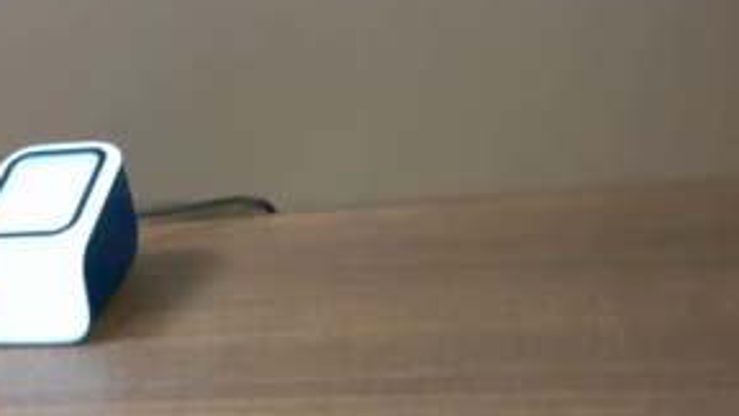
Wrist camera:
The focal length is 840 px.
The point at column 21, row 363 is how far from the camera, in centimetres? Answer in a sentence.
Looking through the camera, the point at column 21, row 363 is about 47.2 centimetres away.

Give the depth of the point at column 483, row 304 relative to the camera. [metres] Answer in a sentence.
The point at column 483, row 304 lies at roughly 0.478 metres from the camera.

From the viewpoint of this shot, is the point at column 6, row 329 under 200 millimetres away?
no

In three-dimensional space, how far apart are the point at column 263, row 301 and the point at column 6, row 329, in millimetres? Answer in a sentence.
The point at column 263, row 301 and the point at column 6, row 329 are 154 millimetres apart.

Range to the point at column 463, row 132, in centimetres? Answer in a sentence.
The estimated depth of the point at column 463, row 132 from the camera is 60.1 centimetres.

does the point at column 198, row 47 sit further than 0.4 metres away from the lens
yes

